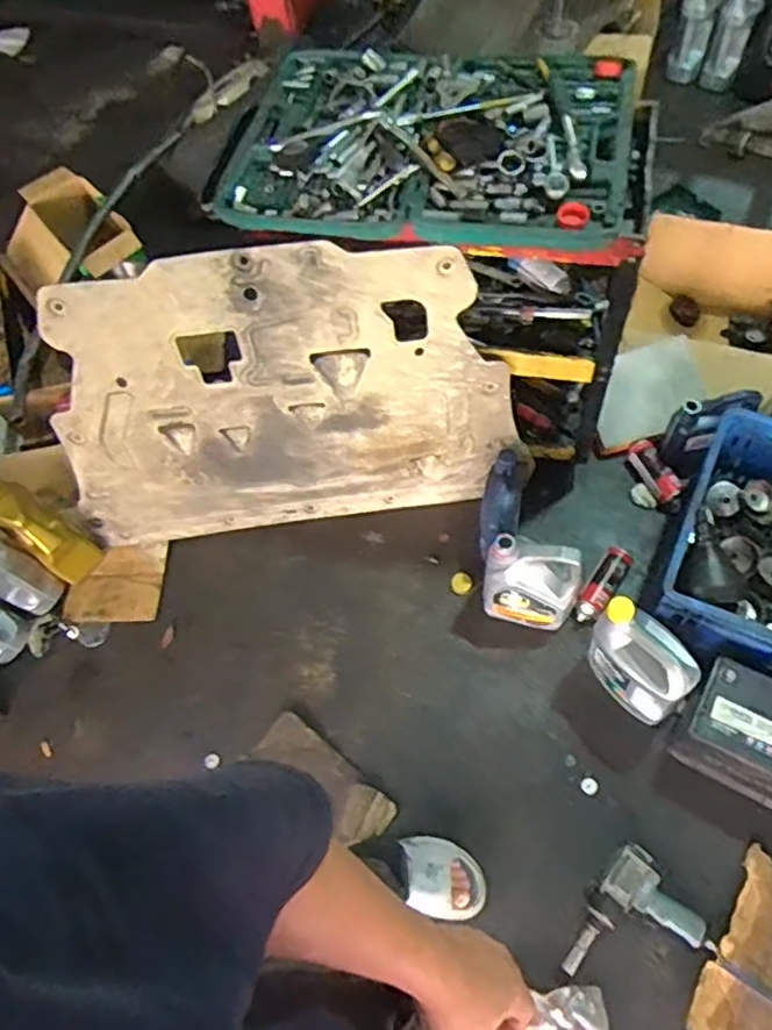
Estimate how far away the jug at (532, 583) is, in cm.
146.7
